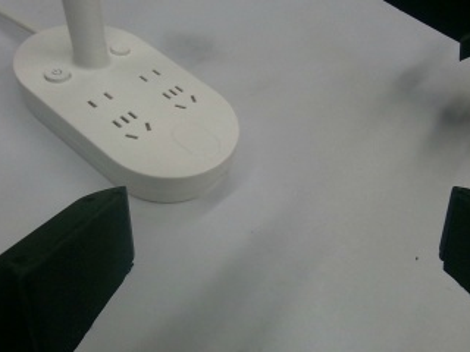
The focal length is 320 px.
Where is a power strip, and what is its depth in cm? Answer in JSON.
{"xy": [138, 116], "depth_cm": 21.6}
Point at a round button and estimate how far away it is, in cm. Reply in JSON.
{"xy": [56, 75], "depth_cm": 21.6}
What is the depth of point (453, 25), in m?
0.643
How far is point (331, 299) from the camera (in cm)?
20.8
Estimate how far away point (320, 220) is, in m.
0.243
